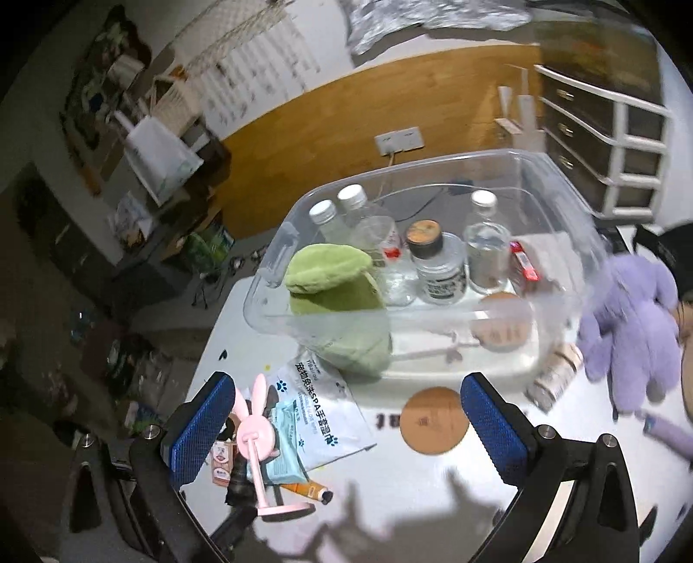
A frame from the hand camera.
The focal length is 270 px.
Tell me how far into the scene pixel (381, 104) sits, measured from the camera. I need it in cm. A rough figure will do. 76 cm
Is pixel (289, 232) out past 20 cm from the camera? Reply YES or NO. YES
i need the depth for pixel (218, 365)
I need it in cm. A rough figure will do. 57 cm
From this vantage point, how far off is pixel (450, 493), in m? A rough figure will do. 0.25 m
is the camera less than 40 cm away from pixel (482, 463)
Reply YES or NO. YES
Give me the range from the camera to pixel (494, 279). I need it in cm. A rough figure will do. 37 cm
